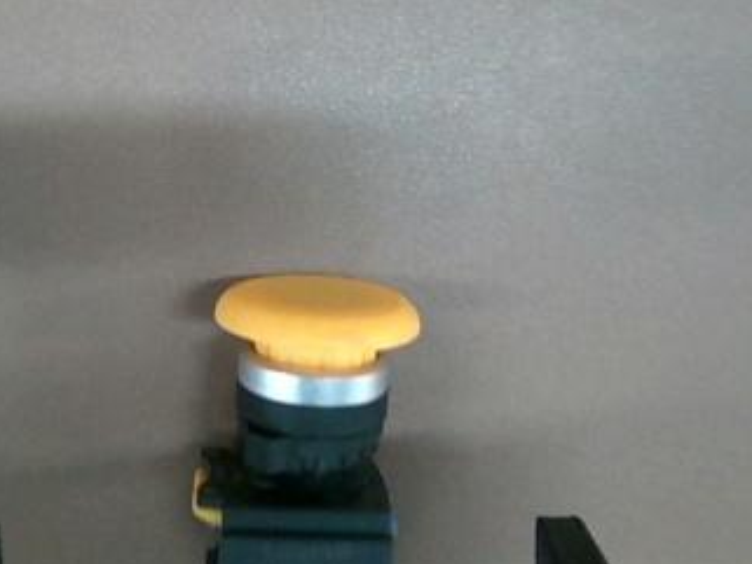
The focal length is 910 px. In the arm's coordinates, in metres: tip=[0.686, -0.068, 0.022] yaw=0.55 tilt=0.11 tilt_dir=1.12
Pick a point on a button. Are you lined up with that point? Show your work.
Button: pixel (305, 520)
Where the gripper would land: (269, 536)
Gap right in the picture ≈ 0.006 m
Gap up in the picture ≈ 0.004 m
Picture right, in the arm's axes = (cos(yaw), sin(yaw)) = (cos(0.55), sin(0.55)) = (0.853, 0.523)
Picture up, in the arm's axes = (-sin(yaw), cos(yaw)) = (-0.523, 0.853)
Move = gap right × picture right + gap up × picture up = 0.006 × (0.853, 0.523) + 0.004 × (-0.523, 0.853) = (0.003, 0.007) m
New position = tip + move = (0.686, -0.068) + (0.003, 0.007) = (0.689, -0.061) m
Length of the move = √(0.003² + 0.007²) = 0.008 m
Lined up (within 0.02 m)? 0.008 < 0.02, so yes
